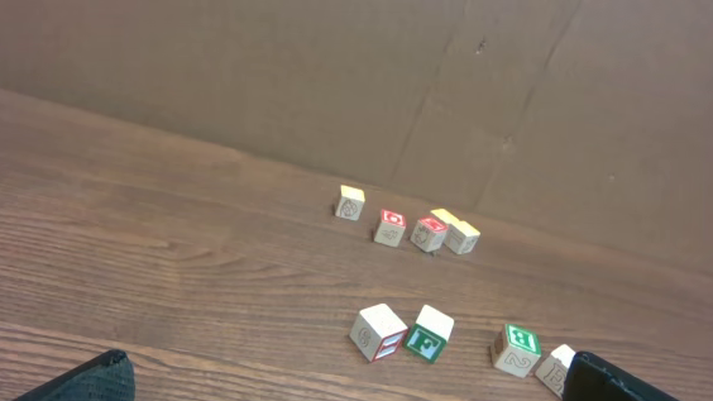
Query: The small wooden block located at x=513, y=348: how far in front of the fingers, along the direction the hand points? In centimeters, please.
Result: Estimated 20.3 centimeters.
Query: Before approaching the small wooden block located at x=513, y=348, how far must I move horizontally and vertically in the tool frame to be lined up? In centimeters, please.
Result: You'd move 14.8 centimeters right and 17.7 centimeters down.
